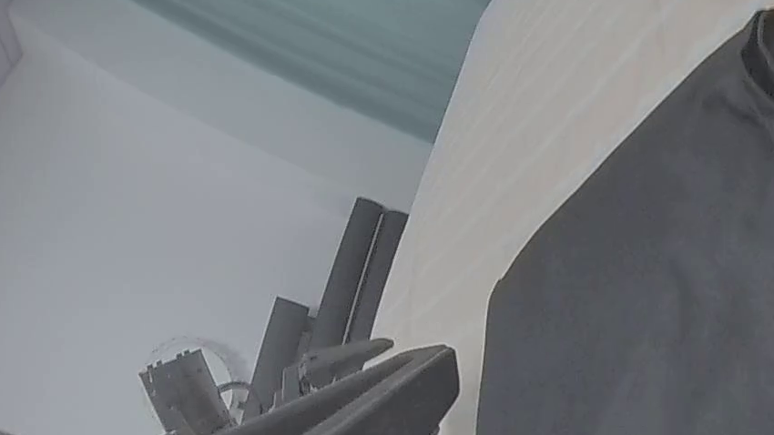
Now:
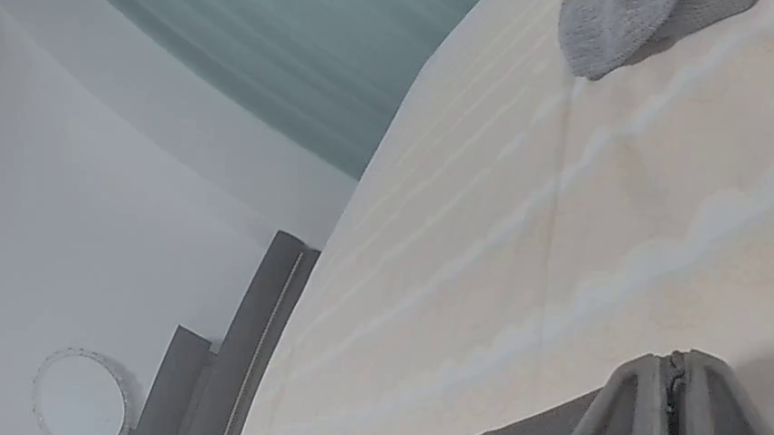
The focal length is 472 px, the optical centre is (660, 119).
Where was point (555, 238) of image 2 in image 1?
[666, 42]
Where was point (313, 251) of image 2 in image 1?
[393, 209]
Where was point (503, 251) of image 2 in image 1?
[627, 68]
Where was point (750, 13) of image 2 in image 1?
out of view
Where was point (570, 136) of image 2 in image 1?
out of view
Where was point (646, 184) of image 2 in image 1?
out of view
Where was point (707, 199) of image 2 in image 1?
out of view
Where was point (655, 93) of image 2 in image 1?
out of view
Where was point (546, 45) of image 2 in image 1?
out of view
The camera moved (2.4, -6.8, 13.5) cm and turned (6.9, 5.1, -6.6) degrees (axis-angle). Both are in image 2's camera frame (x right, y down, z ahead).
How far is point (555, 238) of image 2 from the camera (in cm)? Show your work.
Match in image 1: (666, 42)
Lens distortion: small
With the camera's turn undone = (666, 42) rotated by (-6.9, -5.1, 6.6) degrees = (630, 98)
Parallax in y = 98 - 238 = -140 px
Pixels from centre = 98 - 119 = -21 px
Depth = (focal length * move down - pixels from centre * move ahead) / parallax = (472 * (-6.8) - (-21) * 13.5) / (-140) = (-3209.6 - (-283.5)) / (-140) = -2926.1 / (-140) = 20.9 cm
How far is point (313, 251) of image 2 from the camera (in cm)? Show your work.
Match in image 1: (393, 209)
Lens distortion: too large to triangulate
Depth: about 195.8 cm
